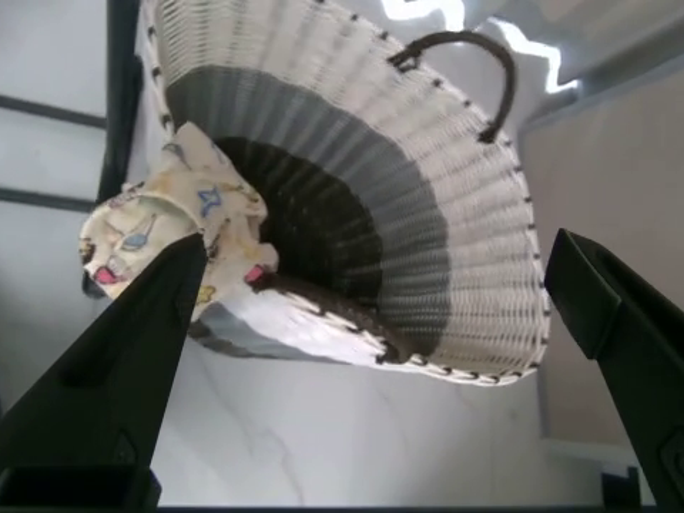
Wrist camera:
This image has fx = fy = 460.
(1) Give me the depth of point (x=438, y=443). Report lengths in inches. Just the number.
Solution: 37.5
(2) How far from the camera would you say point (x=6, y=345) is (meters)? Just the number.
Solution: 0.656
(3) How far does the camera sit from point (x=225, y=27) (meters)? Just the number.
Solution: 0.499
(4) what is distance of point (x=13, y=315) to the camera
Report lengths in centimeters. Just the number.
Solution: 66.5
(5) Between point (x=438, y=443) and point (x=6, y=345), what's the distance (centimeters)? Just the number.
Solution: 78.7
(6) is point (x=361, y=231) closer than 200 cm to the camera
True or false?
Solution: true
